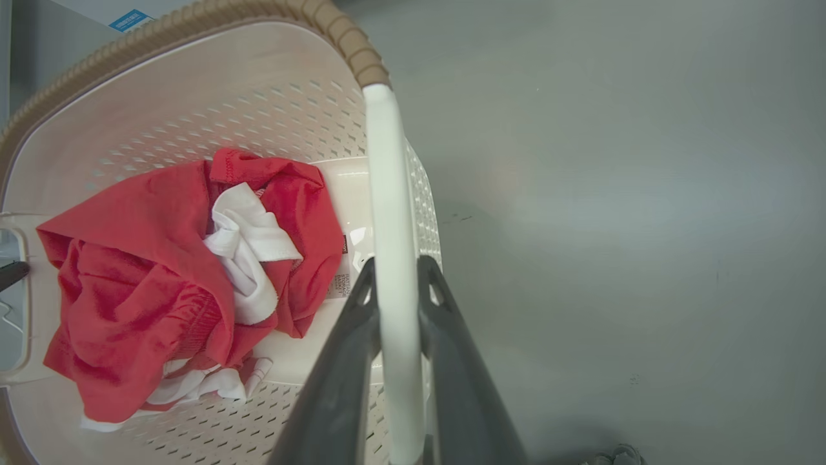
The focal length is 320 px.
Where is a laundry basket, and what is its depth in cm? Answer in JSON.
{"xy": [250, 75], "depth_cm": 16.3}
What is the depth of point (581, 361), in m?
0.291
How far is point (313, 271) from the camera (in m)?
0.240
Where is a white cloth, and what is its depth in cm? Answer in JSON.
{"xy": [248, 241], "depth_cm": 21.8}
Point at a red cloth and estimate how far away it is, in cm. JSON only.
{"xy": [150, 246], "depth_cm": 18.9}
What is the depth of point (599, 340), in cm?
28.6
